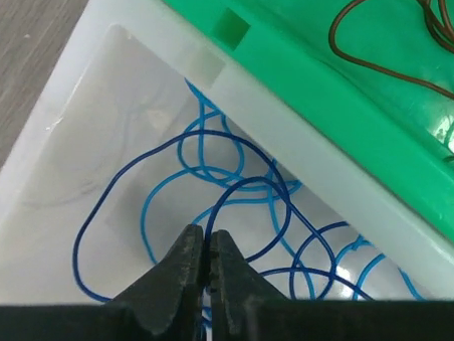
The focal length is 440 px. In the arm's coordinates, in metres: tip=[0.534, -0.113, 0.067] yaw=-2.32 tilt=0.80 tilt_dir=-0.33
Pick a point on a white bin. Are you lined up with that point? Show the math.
White bin: pixel (116, 105)
Going straight down, the gripper lands at: (240, 212)
Gap right in the image ≈ -0.020 m
Gap up in the image ≈ 0.043 m
Image right, in the arm's axes = (cos(yaw), sin(yaw)) = (cos(-2.32), sin(-2.32)) = (-0.681, -0.732)
Image up, in the arm's axes = (-sin(yaw), cos(yaw)) = (0.732, -0.681)
Move = gap right × image right + gap up × image up = -0.020 × (-0.681, -0.732) + 0.043 × (0.732, -0.681) = (0.045, -0.015) m
Goal = tip + move = (0.534, -0.113) + (0.045, -0.015) = (0.579, -0.128) m
Length of the move = √(0.045² + (-0.015)²) = 0.047 m
Lined up (within 0.02 m)? 0.047 ≥ 0.02, so no
